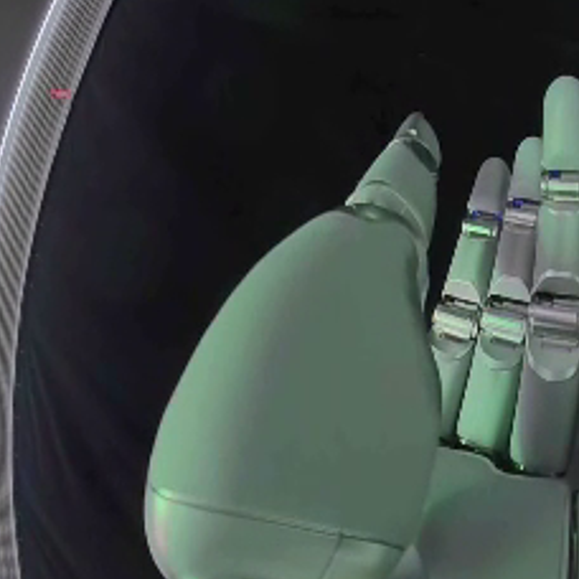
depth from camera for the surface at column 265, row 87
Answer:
The surface at column 265, row 87 sits about 720 mm away.
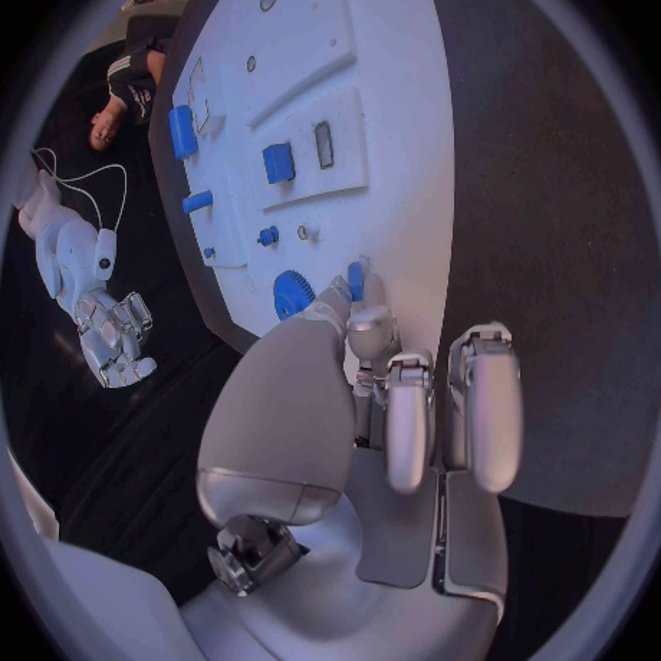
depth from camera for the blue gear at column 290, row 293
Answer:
The blue gear at column 290, row 293 sits about 203 mm away.
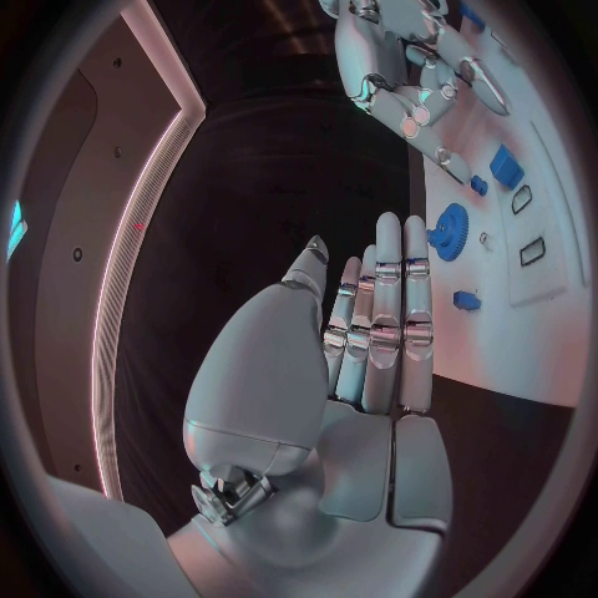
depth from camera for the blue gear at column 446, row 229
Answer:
The blue gear at column 446, row 229 sits about 166 mm away.
